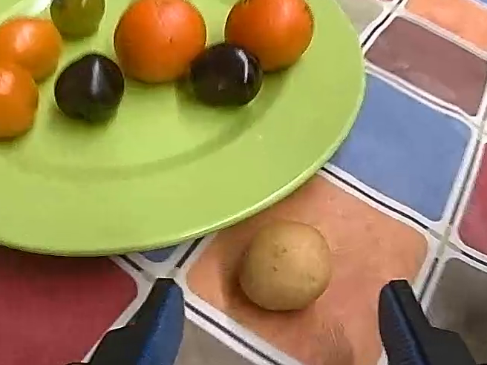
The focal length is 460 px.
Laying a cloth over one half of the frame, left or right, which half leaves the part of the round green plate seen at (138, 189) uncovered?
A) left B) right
B)
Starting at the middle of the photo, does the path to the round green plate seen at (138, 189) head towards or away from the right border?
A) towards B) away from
B)
